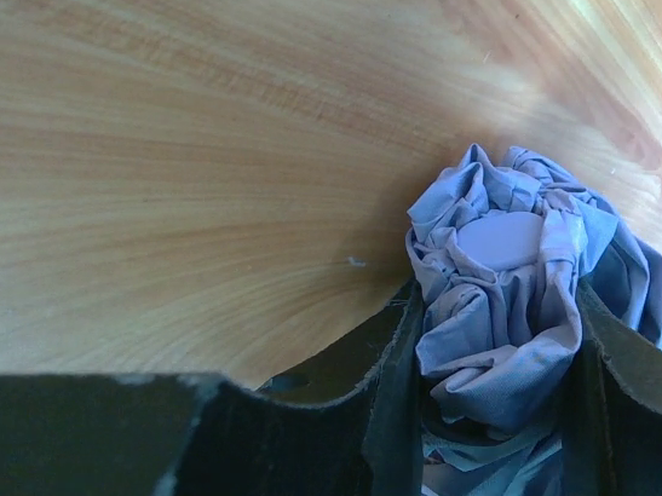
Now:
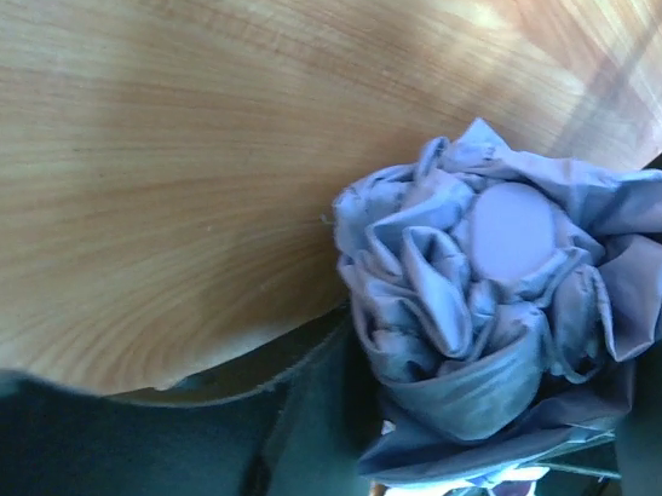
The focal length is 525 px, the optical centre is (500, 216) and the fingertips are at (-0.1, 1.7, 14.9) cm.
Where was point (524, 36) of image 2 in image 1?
[548, 98]
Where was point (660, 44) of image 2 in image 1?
out of view
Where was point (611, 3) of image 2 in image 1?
[635, 65]
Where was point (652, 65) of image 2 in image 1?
out of view
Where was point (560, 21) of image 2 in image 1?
[584, 83]
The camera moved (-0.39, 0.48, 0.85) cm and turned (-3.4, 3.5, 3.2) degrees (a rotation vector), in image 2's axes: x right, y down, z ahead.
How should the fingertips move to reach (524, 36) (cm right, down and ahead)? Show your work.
Same point in image 1: (548, 98)
Lens distortion: small
Corrected for the turn = (548, 98) rotated by (3.4, -3.5, -3.2) degrees = (509, 64)
Parallax in y = 64 - 36 = 28 px
Pixels from centre = 64 - 216 = -152 px
Depth = (focal length × move down - pixels from centre × move ahead) / parallax = (525 × 0.48 - (-152) × 0.85) / 28 = (252 - (-129.2)) / 28 = 381.2 / 28 = 13.6 cm
Right of the camera = (x - centre x) × depth / focal length = (524 - 500) × 13.6 / 525 = 0.6 cm
Down from the camera = (y - centre y) × depth / focal length = (36 - 216) × 13.6 / 525 = -4.7 cm
Offset = (right, down, depth) - fingertips = (0.6, -4.7, 13.6) - (-0.1, 1.7, 14.9) = (0.7, -6.4, -1.3) cm
Between the fingers? no
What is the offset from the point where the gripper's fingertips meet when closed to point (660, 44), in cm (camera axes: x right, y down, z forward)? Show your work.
Same point in image 1: out of view, so can't triangulate
Estimated depth ≈ 23.0 cm
Right of the camera = (x - centre x) × depth / focal length = (660 - 500) × 23.0 / 525 = 7.0 cm
Down from the camera = (y - centre y) × depth / focal length = (44 - 216) × 23.0 / 525 = -7.5 cm
Offset = (right, down, depth) - fingertips = (7.0, -7.5, 23.0) - (-0.1, 1.7, 14.9) = (7.1, -9.2, 8.1) cm
Between the fingers? no
